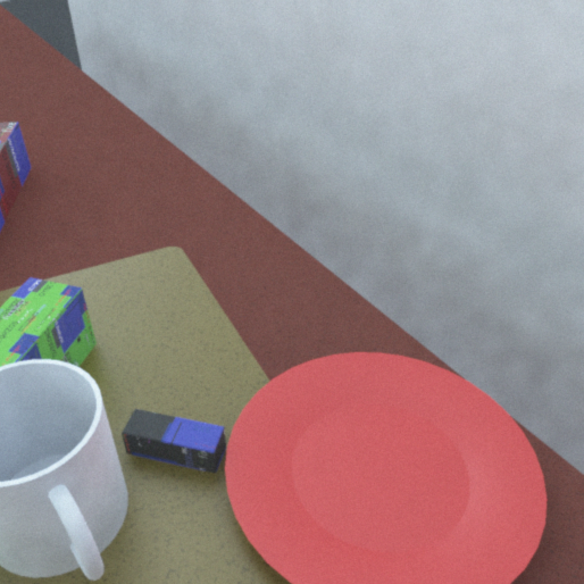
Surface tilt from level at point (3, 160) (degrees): 89
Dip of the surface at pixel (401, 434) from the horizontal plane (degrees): 0
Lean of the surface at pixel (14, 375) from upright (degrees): 0
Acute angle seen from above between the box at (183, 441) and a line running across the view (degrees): 13
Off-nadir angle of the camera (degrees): 52
